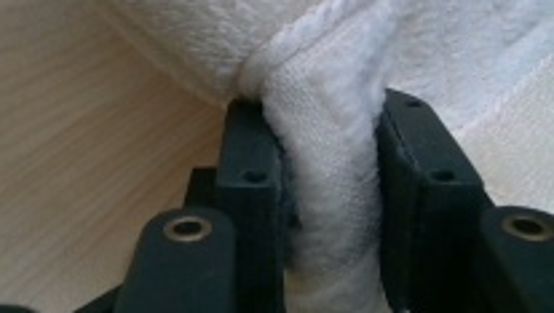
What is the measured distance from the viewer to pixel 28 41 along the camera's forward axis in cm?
17.8

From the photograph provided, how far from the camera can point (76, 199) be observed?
0.158 m

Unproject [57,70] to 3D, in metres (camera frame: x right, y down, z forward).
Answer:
(-0.068, -0.026, 0.176)

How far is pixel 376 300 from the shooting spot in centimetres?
9.6

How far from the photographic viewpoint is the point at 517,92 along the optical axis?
0.139 m

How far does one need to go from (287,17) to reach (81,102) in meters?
0.101

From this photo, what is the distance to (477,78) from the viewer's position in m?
0.129

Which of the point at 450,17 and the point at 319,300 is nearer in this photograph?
the point at 319,300

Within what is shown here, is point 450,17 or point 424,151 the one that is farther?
point 450,17

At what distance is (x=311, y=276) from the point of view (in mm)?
93

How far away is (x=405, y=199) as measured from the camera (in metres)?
0.082

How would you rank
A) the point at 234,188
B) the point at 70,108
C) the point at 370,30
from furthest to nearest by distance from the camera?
the point at 70,108
the point at 370,30
the point at 234,188

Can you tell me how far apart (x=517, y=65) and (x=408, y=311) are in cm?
8.2

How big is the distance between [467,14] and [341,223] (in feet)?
0.205

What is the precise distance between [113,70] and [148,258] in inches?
5.00

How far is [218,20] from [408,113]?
0.112 ft

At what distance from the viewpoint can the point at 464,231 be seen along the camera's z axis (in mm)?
79

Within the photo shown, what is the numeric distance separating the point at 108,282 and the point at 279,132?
81mm

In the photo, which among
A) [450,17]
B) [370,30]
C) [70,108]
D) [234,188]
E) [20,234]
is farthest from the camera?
[70,108]

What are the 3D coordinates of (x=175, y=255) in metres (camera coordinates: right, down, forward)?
(-0.012, 0.011, 0.067)

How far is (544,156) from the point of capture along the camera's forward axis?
137mm

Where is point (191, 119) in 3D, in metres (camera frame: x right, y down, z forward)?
(-0.027, -0.012, 0.182)
